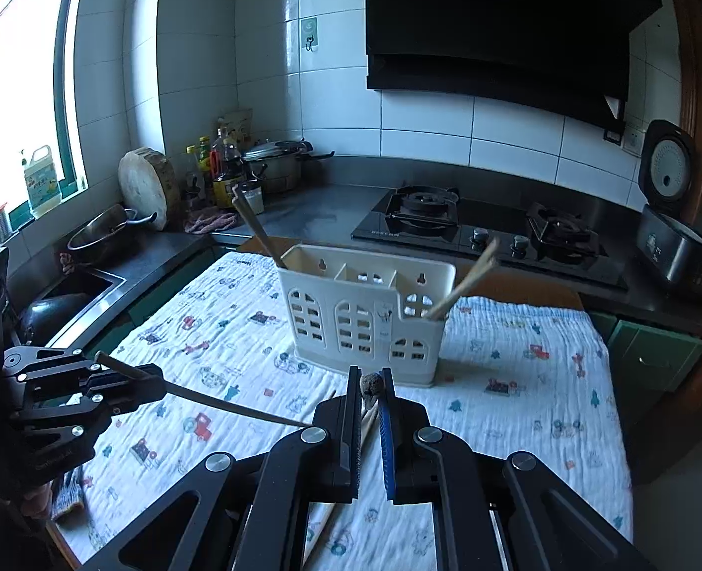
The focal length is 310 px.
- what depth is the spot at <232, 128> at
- That's 110.8 cm.
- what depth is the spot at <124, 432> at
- That's 29.1 cm.
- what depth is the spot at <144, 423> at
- That's 30.8 cm.
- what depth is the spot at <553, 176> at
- That's 87.5 cm.
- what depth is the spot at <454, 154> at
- That's 98.9 cm.
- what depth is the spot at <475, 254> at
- That's 68.8 cm.
